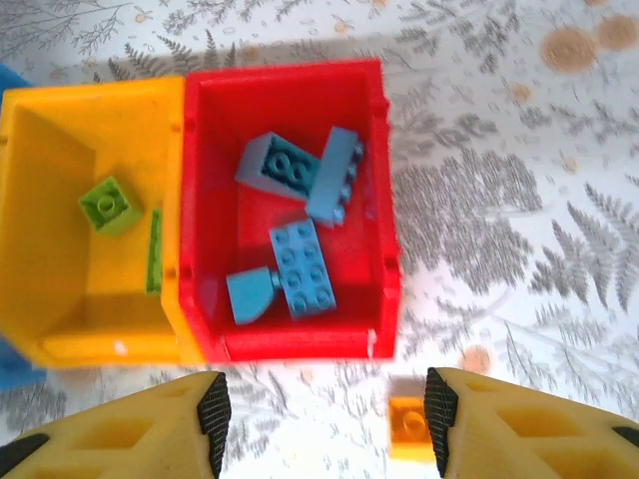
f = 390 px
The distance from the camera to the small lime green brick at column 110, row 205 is 29.3 cm.
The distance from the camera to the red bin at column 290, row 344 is 24.0 cm.
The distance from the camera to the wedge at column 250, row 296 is 25.4 cm.
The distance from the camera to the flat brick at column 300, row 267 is 26.6 cm.
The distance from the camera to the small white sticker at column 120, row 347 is 25.0 cm.
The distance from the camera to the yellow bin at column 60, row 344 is 25.0 cm.
